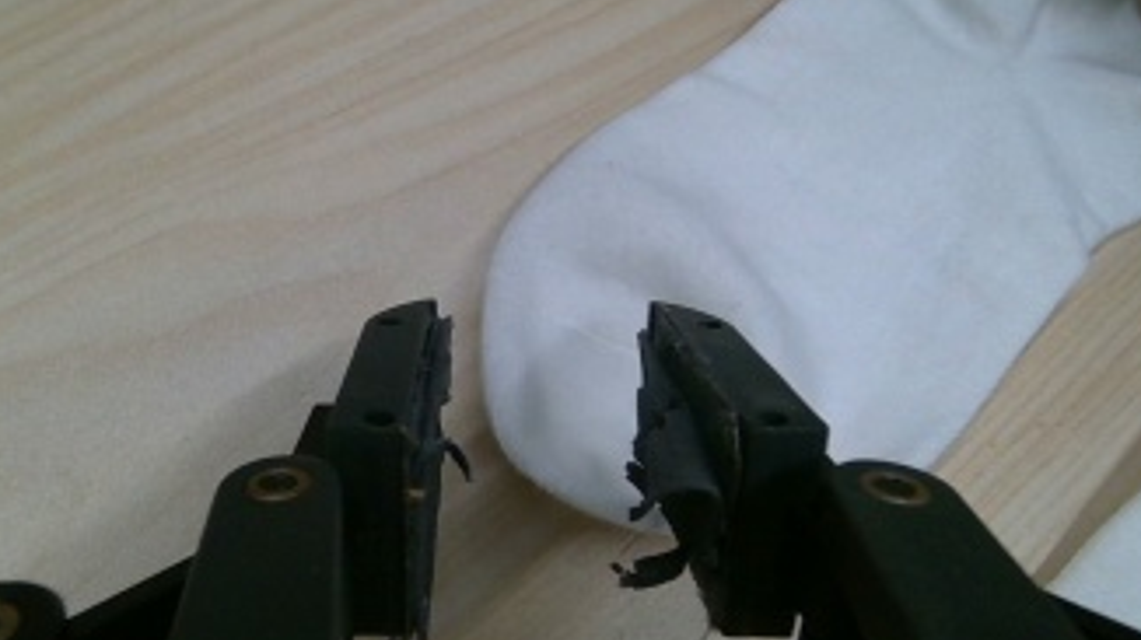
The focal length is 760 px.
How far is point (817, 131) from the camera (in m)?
0.156
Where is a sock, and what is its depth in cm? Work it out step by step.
Location: (862, 194)
Endpoints: (723, 52), (986, 393)
Apparent size = √((986 - 723)² + (393 - 52)²) = 431 px
Real size ≈ 8.5 cm
Distance = focal length × real size / apparent size = 760 × 8.5 / 431 = 15.0 cm
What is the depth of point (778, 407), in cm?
7.4
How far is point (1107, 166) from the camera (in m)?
0.164
